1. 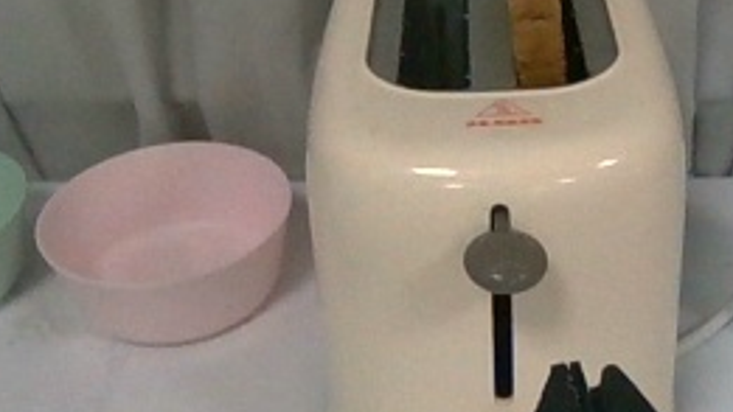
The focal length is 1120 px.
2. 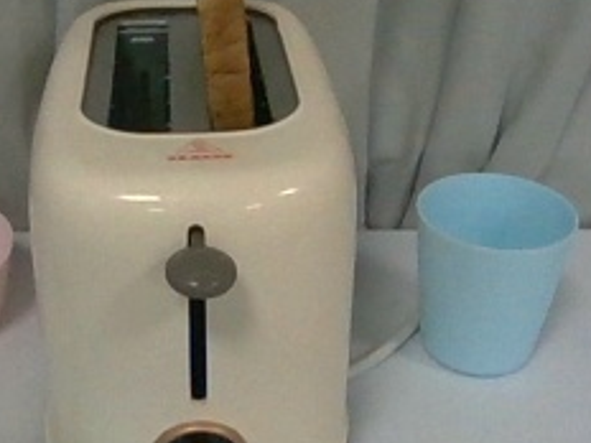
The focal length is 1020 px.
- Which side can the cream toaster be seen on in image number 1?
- right
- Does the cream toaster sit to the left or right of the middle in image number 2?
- left
